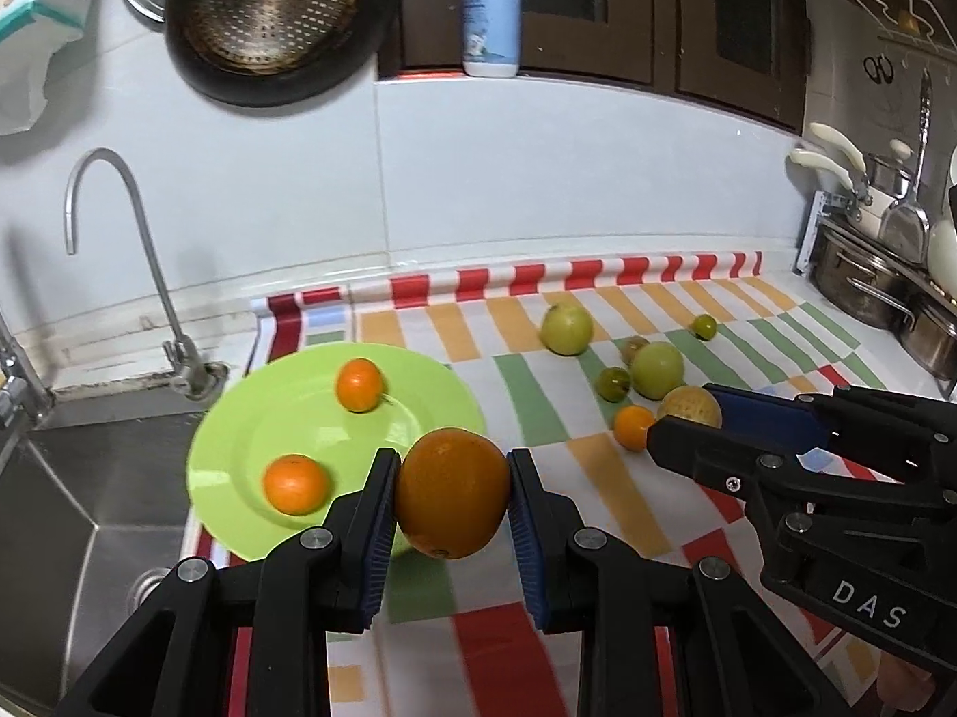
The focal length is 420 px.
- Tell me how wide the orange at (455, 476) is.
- 2.9 centimeters
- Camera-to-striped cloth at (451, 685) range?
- 16.3 centimeters
